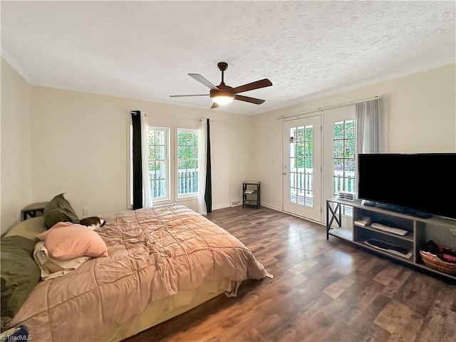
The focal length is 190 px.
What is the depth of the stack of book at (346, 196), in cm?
329.5
